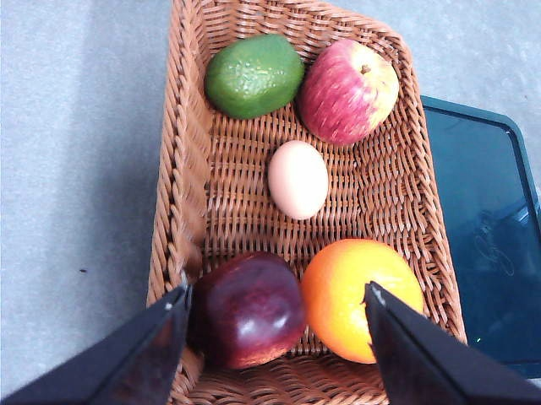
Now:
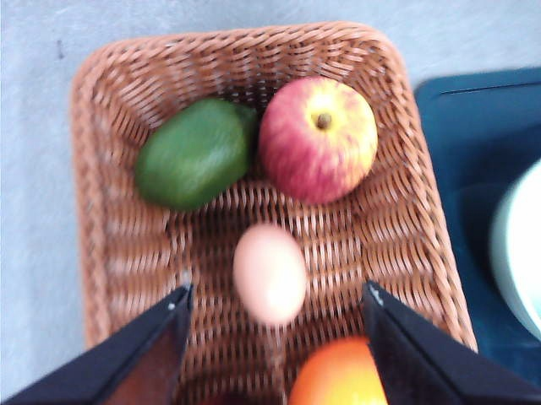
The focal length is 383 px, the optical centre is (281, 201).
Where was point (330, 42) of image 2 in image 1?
[364, 30]
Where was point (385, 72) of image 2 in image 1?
[399, 62]
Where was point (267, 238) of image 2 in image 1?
[304, 150]
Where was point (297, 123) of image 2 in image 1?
[349, 62]
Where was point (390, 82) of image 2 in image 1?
[403, 68]
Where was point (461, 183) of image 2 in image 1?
hidden
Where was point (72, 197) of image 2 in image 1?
[121, 89]
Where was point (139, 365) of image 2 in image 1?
on the gripper
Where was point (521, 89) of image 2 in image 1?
[466, 119]
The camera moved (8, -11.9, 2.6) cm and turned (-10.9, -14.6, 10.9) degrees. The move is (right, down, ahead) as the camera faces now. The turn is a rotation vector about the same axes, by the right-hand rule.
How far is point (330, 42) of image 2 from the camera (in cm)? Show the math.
Same point in image 1: (364, 30)
Lens distortion: small
Without the rotation = (364, 30) rotated by (10.9, 14.6, -10.9) degrees = (441, -115)
Shift in y = -115 - 42 = -157 px
Pixels from centre = -115 - 201 = -316 px
Depth = (focal length * move down - pixels from centre * move ahead) / shift = (383 * (-11.9) - (-316) * 2.6) / (-157) = (-4557.7 - (-821.6)) / (-157) = -3736.1 / (-157) = 23.8 cm
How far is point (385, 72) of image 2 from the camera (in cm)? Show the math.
Same point in image 1: (399, 62)
Lens distortion: small
Without the rotation = (399, 62) rotated by (10.9, 14.6, -10.9) degrees = (493, -88)
Shift in y = -88 - 72 = -160 px
Pixels from centre = -88 - 201 = -289 px
Depth = (focal length * move down - pixels from centre * move ahead) / shift = (383 * (-11.9) - (-289) * 2.6) / (-160) = (-4557.7 - (-751.4)) / (-160) = -3806.3 / (-160) = 23.8 cm
